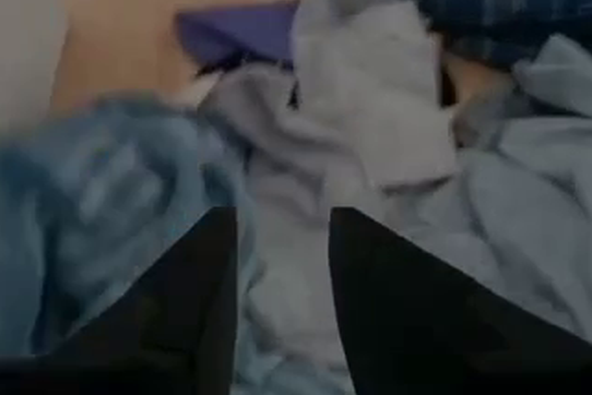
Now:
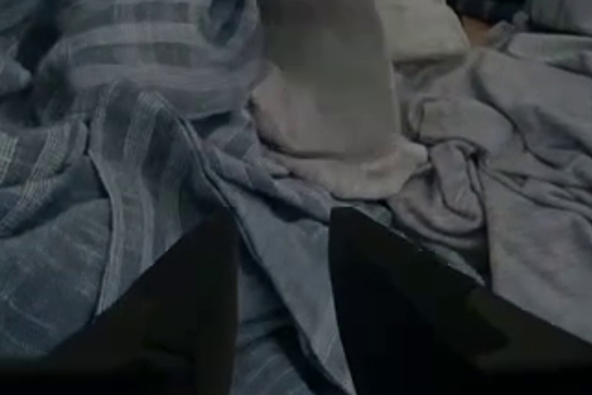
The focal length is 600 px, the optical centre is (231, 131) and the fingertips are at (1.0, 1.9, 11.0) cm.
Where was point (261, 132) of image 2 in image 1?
[260, 334]
